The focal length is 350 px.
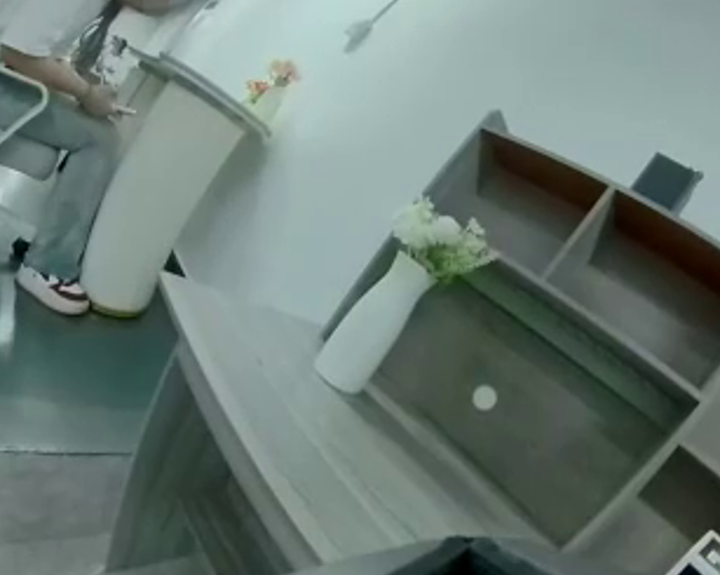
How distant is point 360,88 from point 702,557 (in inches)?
58.64

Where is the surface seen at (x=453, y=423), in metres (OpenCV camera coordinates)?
(0.180, 0.271, 0.654)

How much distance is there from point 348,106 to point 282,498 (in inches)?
50.36

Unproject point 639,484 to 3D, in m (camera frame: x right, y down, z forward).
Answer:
(0.361, 0.255, 0.321)

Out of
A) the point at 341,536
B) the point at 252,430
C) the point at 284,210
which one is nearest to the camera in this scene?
the point at 341,536

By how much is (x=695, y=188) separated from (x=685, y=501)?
606 millimetres

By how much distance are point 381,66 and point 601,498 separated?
145.7cm

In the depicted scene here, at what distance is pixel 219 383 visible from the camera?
391mm

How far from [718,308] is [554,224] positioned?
35.8cm

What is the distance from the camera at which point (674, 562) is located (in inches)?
12.26

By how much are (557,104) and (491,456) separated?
84.3 cm

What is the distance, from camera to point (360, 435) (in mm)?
459

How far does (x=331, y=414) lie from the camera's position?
475 mm

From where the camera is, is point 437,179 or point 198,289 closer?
point 198,289

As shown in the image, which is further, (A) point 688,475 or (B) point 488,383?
(B) point 488,383

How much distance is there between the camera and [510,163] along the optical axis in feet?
2.34

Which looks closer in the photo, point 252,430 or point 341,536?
point 341,536

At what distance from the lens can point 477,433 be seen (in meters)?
0.62

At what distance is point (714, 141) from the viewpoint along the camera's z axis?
0.50 m

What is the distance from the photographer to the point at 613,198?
1.635ft

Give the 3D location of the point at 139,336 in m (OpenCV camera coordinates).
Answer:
(-0.753, 0.136, 1.184)

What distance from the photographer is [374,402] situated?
596 mm

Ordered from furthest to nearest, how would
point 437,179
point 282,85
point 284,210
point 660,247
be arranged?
1. point 282,85
2. point 284,210
3. point 437,179
4. point 660,247
